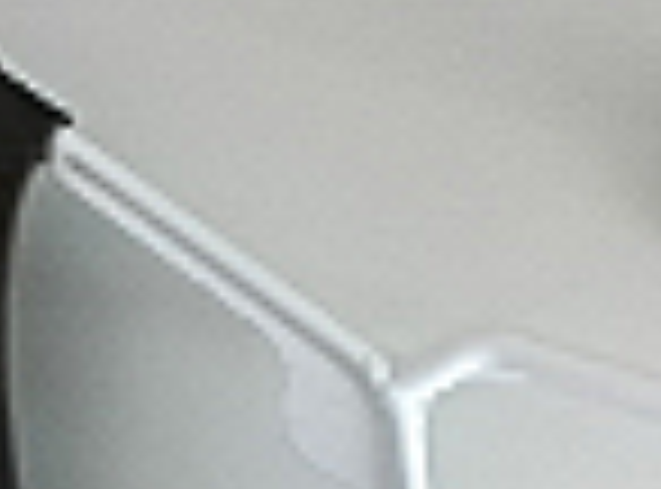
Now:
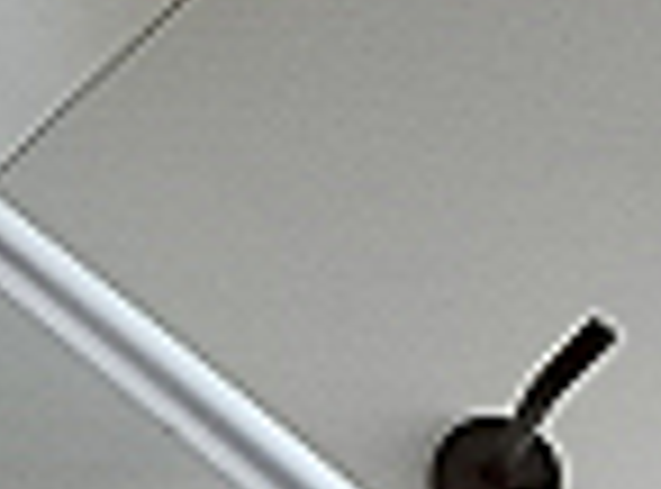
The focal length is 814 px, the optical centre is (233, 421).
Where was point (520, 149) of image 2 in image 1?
out of view
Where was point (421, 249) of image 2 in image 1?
out of view
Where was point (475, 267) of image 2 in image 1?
out of view
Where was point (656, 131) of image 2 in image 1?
out of view
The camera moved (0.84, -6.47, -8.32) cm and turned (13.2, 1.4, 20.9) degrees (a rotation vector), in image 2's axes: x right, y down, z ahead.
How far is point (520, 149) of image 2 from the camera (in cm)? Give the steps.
Match in image 1: out of view, so can't triangulate
Depth by eye ≈ 30.0 cm
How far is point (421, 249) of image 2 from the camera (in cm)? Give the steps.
Match in image 1: out of view, so can't triangulate
Depth by eye ≈ 29.1 cm
